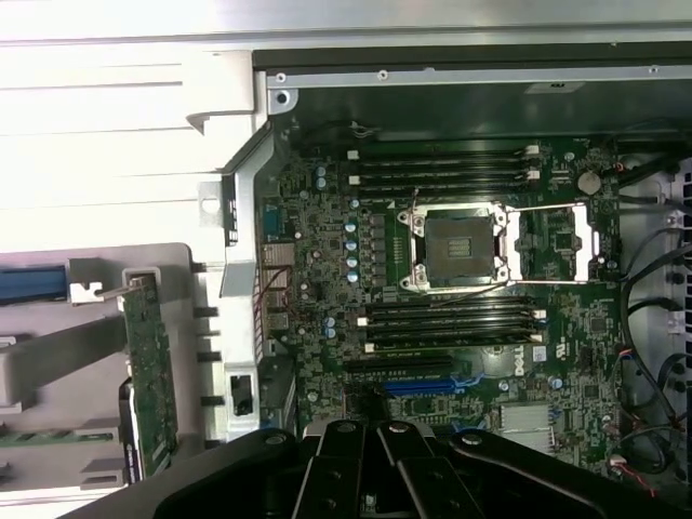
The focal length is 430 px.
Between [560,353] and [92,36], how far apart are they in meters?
0.49

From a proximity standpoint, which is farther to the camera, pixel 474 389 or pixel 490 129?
pixel 474 389

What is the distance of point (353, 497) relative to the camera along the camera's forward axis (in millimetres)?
76

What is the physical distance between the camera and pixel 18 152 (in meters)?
0.37

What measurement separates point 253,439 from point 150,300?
260 millimetres

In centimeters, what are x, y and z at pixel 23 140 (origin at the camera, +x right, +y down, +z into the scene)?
(-27.9, -10.8, 36.5)

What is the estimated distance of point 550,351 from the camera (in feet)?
1.20

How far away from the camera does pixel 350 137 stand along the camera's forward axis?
33.3 cm

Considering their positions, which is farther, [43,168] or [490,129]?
[43,168]

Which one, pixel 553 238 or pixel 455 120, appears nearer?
pixel 455 120

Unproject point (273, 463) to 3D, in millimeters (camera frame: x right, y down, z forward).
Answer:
(-16, 44, 94)

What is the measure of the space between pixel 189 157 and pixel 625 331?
40.5cm

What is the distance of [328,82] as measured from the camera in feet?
0.68

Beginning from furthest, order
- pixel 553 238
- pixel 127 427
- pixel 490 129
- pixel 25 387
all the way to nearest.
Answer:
1. pixel 553 238
2. pixel 490 129
3. pixel 127 427
4. pixel 25 387

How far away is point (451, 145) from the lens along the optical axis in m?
0.35

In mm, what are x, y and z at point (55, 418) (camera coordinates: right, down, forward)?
(-251, 134, 365)

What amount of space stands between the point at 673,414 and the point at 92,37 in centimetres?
57.8

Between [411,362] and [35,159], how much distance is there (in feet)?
1.21

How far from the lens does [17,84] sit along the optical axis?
36.3 cm

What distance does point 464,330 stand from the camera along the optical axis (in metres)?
0.36

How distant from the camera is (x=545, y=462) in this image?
0.09 metres

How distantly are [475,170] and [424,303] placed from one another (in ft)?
0.39

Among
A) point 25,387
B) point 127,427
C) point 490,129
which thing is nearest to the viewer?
point 25,387
